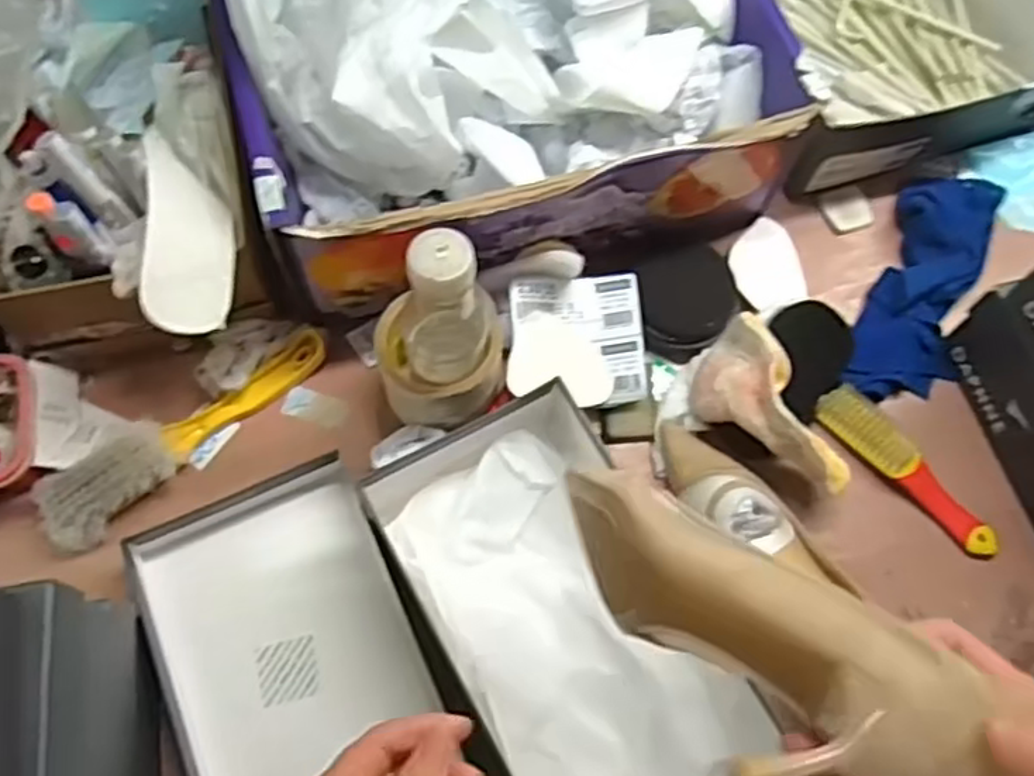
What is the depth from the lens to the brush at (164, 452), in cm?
65.6
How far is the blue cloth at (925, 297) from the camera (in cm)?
72.1
